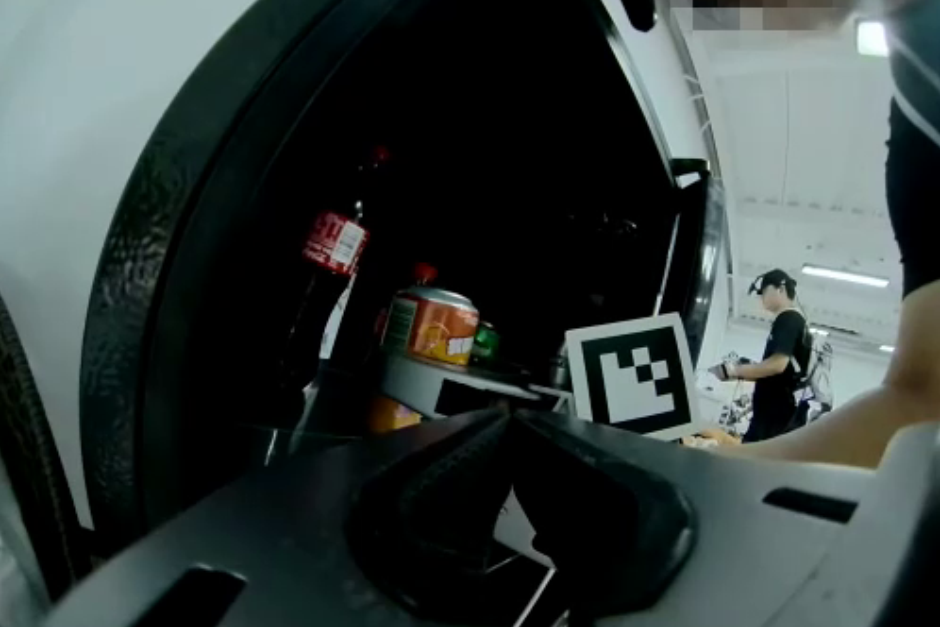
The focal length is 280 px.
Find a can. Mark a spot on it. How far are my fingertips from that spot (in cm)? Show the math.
Where the fingertips would meet: at (521, 406), depth ~ 11.0 cm
Can: at (433, 323), depth ~ 18.4 cm
Ahead = object depth - fingertip depth = 18.4 - 11.0 = 7.4 cm
Right of the fingertips ~ -5.4 cm
Down from the fingertips ~ -2.1 cm
Total distance = sqrt(ahead**2 + right**2 + down**2) = sqrt(7.4**2 + (-5.4)**2 + (-2.1)**2) = 9.4 cm
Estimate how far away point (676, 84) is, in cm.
137.0
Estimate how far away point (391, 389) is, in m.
0.16
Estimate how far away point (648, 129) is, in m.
0.23
